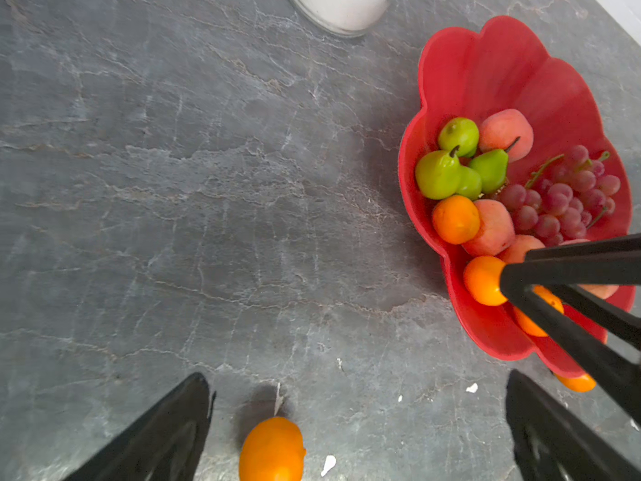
Q1. In the direction the fingers point, how far is the orange ball at pixel <481, 274> ahead of the jaws? In millimetres, please. No need to be exact.
A1. roughly 108 mm

Q2. Tell me the horizontal and vertical moves to align the end effector with the red fruit bowl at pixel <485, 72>. In millimetres, please. No need to be exact.
A2. 110 mm to the right, 69 mm up

Q3. How far ahead, along the approach direction, is the red fruit bowl from the gripper fingers? In millimetres, please. No need to be exact.
A3. roughly 219 mm

Q4. Which way should I jog the tool to line it up with the orange ball at pixel <481, 274>, left or right?
A4. right

